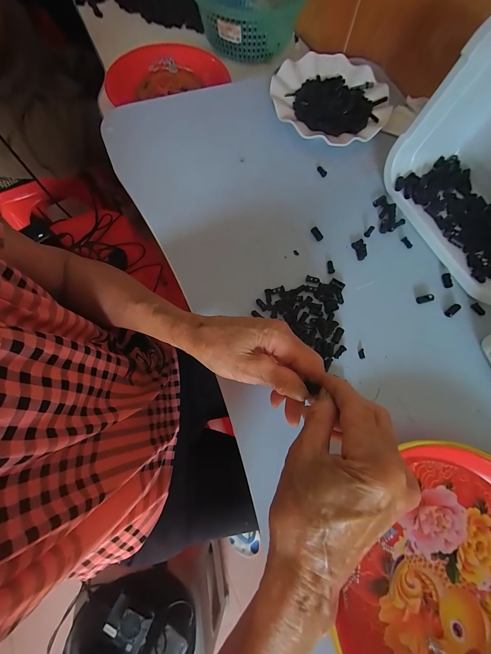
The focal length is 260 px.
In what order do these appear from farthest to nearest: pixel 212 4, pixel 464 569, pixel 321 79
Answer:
1. pixel 212 4
2. pixel 321 79
3. pixel 464 569

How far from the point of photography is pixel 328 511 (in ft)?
0.44

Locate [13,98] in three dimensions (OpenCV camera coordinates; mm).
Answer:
(-505, -498, 562)

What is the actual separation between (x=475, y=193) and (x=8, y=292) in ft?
1.81

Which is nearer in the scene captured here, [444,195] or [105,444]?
[105,444]

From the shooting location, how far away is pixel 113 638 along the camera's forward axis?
47.8cm

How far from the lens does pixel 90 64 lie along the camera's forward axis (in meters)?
0.97

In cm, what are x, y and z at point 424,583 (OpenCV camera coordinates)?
(15.6, 22.4, 22.6)

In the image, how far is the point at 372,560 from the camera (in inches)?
9.05

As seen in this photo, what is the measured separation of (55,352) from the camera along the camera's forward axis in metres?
0.21

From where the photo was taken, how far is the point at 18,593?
0.17 metres

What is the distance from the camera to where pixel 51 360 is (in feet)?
0.67

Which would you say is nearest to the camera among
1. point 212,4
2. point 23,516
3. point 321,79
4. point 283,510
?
point 283,510

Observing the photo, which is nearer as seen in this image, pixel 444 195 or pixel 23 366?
pixel 23 366

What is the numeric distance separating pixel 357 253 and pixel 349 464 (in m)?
0.27

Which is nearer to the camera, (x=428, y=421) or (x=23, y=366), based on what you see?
(x=23, y=366)

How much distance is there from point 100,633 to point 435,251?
34.01 inches

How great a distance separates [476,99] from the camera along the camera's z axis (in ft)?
1.00

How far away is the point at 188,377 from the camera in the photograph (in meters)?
0.43

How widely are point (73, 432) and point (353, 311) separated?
0.31m

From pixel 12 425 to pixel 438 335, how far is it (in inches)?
15.94

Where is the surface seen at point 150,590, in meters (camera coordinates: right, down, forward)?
(-0.192, 0.532, 0.520)

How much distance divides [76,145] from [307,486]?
0.88 m
